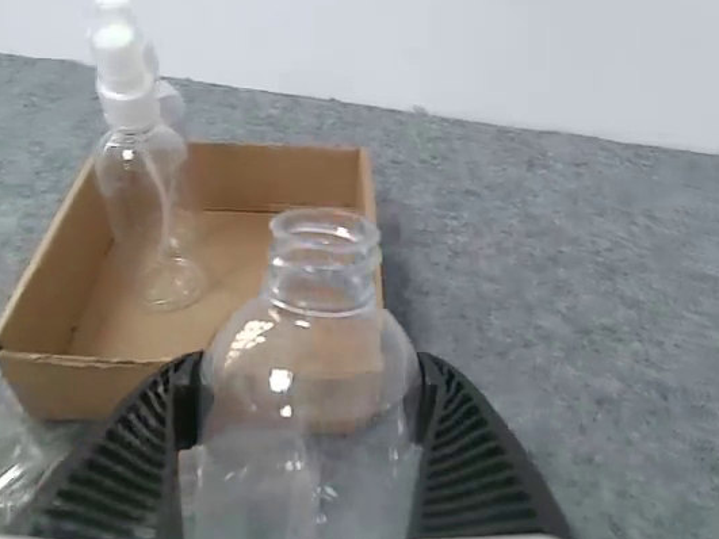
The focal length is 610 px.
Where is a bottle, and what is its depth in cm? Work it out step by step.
Position in the image: (141, 156)
Endpoints: (94, 169), (186, 157)
Span in the image = √((186 - 94)² + (169 - 157)²) = 93 px
Real span ≈ 4.0 cm
Distance from the camera = focal length · real span / span in the image = 610 · 4.0 / 93 = 26.2 cm
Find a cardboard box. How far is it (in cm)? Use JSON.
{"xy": [75, 344], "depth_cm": 30.6}
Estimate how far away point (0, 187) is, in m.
0.395
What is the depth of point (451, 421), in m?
0.104
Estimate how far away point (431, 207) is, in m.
0.392
